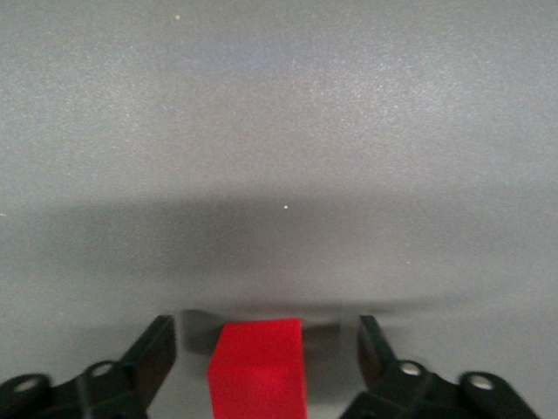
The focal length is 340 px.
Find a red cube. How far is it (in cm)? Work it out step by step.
Pixel: (257, 367)
Edge pixels: (207, 372), (304, 368)
Size in the image = sqrt((304 - 207)^2 + (372 - 368)^2) = 97 px
True size: about 3.5 cm
Depth = focal length * true size / size in the image = 340 * 3.5 / 97 = 12.3 cm
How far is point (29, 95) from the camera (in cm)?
13.9
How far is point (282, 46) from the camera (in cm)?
13.5
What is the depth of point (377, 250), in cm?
14.7
